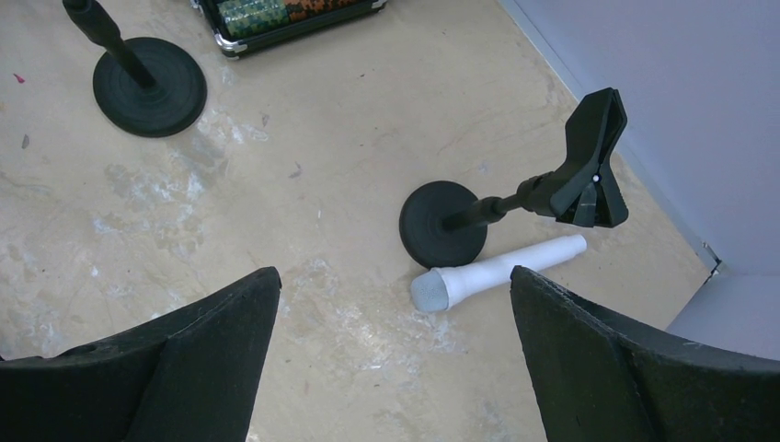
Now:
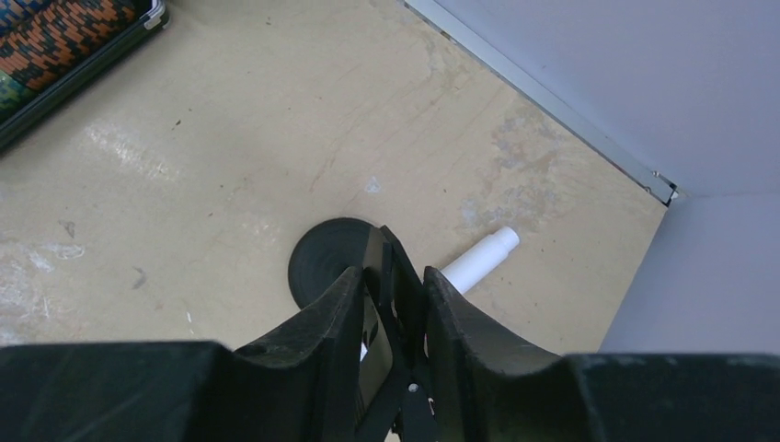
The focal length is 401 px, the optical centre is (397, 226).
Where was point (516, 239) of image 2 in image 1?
[584, 246]
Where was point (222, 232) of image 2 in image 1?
[365, 160]
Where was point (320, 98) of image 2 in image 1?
[463, 94]
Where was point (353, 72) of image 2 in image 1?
[491, 84]
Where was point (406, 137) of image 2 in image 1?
[516, 142]
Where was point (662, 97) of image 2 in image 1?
[727, 165]
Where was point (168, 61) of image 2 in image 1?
[370, 34]
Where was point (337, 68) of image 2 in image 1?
[481, 78]
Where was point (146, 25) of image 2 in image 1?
[373, 4]
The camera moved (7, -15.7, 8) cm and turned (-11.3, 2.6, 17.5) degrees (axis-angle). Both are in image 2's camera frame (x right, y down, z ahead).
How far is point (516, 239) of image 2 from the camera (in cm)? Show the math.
In image 1: (584, 246)
Lens distortion: small
With the camera's turn undone = (584, 246) rotated by (11.3, -2.6, -17.5) degrees = (552, 113)
Parallax in y = 113 - 239 = -126 px
Pixels from centre = 113 - 226 = -113 px
Depth = (focal length * move down - pixels from centre * move ahead) / parallax = (401 * (-15.7) - (-113) * 8) / (-126) = (-6295.7 - (-904)) / (-126) = -5391.7 / (-126) = 42.8 cm
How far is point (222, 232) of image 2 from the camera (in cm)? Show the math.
In image 1: (365, 160)
Lens distortion: small
With the camera's turn undone = (365, 160) rotated by (11.3, -2.6, -17.5) degrees = (313, 92)
Parallax in y = 92 - 232 = -140 px
Pixels from centre = 92 - 226 = -134 px
Depth = (focal length * move down - pixels from centre * move ahead) / parallax = (401 * (-15.7) - (-134) * 8) / (-140) = (-6295.7 - (-1072)) / (-140) = -5223.7 / (-140) = 37.3 cm
